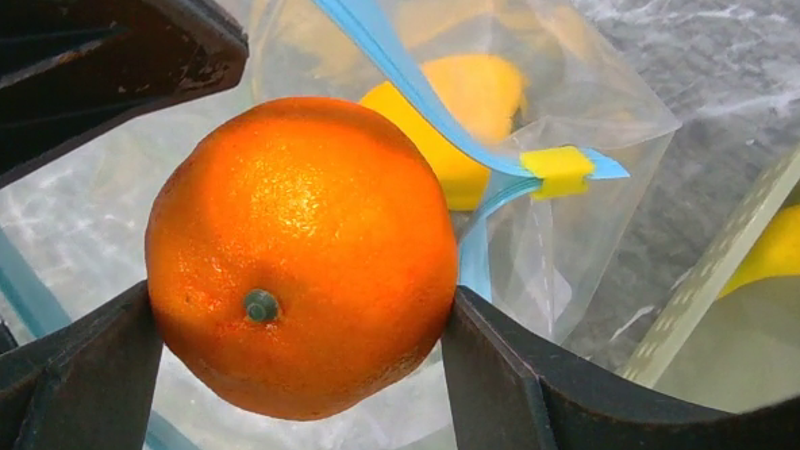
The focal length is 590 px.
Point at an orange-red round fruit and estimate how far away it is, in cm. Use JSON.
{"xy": [300, 253], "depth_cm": 11.3}
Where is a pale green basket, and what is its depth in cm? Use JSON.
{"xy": [738, 352], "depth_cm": 28.7}
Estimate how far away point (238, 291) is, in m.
0.115
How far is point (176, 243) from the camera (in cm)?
12.0
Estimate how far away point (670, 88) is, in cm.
31.9
